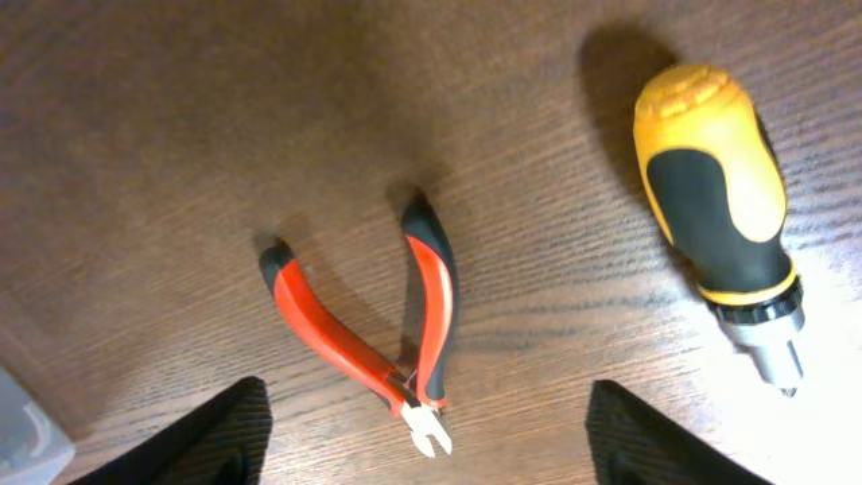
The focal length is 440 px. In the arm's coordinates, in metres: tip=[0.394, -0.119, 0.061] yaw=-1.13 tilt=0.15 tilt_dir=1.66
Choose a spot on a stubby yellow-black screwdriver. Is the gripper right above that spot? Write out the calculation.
Stubby yellow-black screwdriver: at (714, 186)
Where the gripper would land: (452, 282)
Offset right in the image: about 0.066 m
Offset up in the image: about 0.041 m
Image right, in the arm's axes = (cos(yaw), sin(yaw)) = (cos(-1.13), sin(-1.13)) = (0.427, -0.904)
Image up, in the arm's axes = (-sin(yaw), cos(yaw)) = (0.904, 0.427)
Move = offset right * image right + offset up * image up = 0.066 * (0.427, -0.904) + 0.041 * (0.904, 0.427) = (0.065, -0.042) m
New position = tip + move = (0.394, -0.119) + (0.065, -0.042) = (0.459, -0.161) m
Length of the move = sqrt(0.065^2 + (-0.042)^2) = 0.077 m
Lined up (within 0.02 m)? 0.077 >= 0.02, so no
